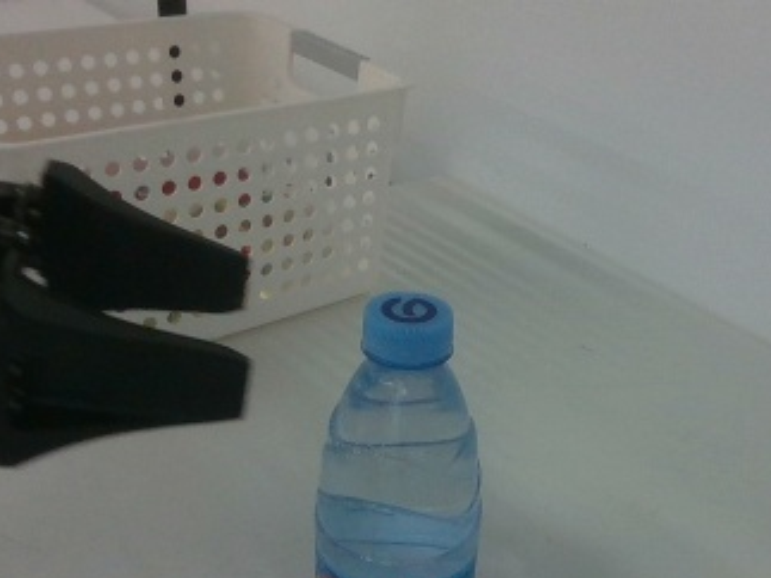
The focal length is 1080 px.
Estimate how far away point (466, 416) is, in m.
0.393
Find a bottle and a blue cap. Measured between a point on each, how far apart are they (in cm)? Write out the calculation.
Bottle: pixel (399, 502), depth ≈ 38.3 cm
Blue cap: pixel (411, 323), depth ≈ 36.0 cm
Gap in the image plane ≈ 6.2 cm
Depth gap = 38.3 − 36.0 = 2.3 cm
Straight-line distance = √(gap in the image plane² + depth gap²) = √(6.2² + 2.3²) = 6.6 cm
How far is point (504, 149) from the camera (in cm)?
89.8
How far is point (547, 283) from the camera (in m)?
0.786
